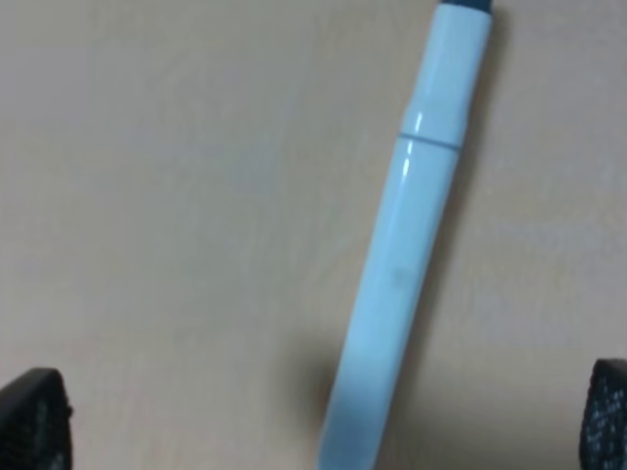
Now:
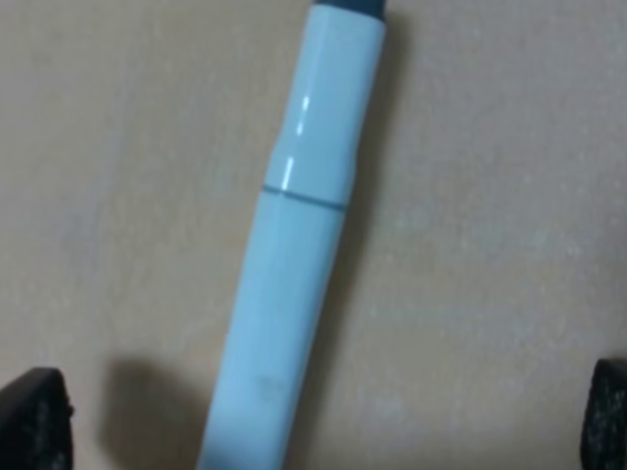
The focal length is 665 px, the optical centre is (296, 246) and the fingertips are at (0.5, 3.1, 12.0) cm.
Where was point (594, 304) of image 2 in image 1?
out of view
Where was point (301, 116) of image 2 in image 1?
[429, 82]
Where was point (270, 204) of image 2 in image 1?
[404, 147]
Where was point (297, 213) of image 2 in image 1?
[424, 153]
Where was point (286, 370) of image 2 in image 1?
[413, 265]
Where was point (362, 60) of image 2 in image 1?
[475, 42]
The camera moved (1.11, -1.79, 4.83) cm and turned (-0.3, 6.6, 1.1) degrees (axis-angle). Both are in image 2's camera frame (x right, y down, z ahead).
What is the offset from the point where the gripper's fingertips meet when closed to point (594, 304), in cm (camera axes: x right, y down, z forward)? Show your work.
Same point in image 1: out of view, so can't triangulate
Estimated depth ≈ 12.3 cm
Right of the camera = (x − centre x) × depth ÷ focal length = (594 − 296) × 12.3 ÷ 665 = 5.5 cm
Down from the camera = (y − centre y) × depth ÷ focal length = (304 − 246) × 12.3 ÷ 665 = 1.1 cm
From the fingertips = (right, down, depth) − fingertips = (5.5, 1.1, 12.3) − (0.5, 3.1, 12.0) = (5.0, -2.0, 0.3) cm
Between the fingers? maybe
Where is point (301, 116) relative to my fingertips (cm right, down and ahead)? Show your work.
Same point in image 1: (429, 82)
Lens distortion: small
Without the rotation = (429, 82) rotated by (0.3, -6.6, -1.1) degrees = (348, 79)
Shift in x = 348 − 301 = 47 px
Pixels from centre = 348 − 296 = 52 px
Depth = (focal length × move right − pixels from centre × move ahead) ÷ shift = (665 × 1.11 − 52 × 4.83) ÷ 47 = (738.15 − 251.16) ÷ 47 = 486.99 ÷ 47 = 10.4 cm
Right of the camera = (x − centre x) × depth ÷ focal length = (301 − 296) × 10.4 ÷ 665 = 0.1 cm
Down from the camera = (y − centre y) × depth ÷ focal length = (116 − 246) × 10.4 ÷ 665 = -2.0 cm
From the fingertips = (right, down, depth) − fingertips = (0.1, -2.0, 10.4) − (0.5, 3.1, 12.0) = (-0.4, -5.1, -1.6) cm
Between the fingers? no
